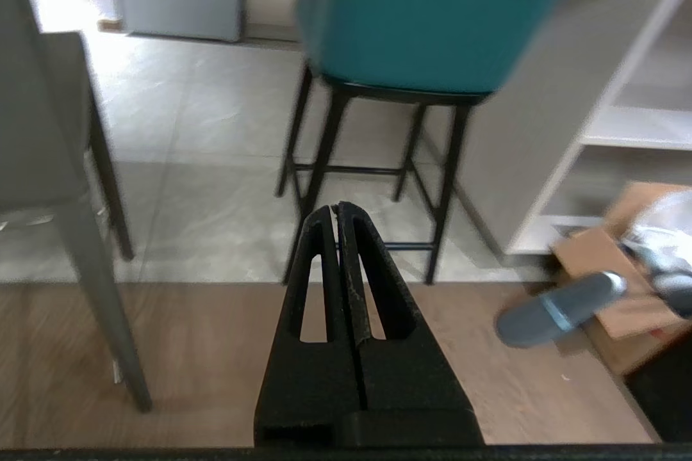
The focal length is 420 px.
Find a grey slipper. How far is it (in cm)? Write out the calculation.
Pixel: (559, 307)
Endpoints: (553, 288), (570, 331)
Size in the image = √((570 - 553)² + (331 - 288)²) = 46 px
Real size ≈ 10.3 cm
Distance from the camera = focal length × real size / size in the image = 420 × 10.3 / 46 = 94.0 cm
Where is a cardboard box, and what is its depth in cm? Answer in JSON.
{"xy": [635, 312], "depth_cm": 89.1}
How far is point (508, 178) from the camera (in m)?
1.101
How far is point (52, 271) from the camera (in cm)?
101.3
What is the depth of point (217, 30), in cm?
223.6
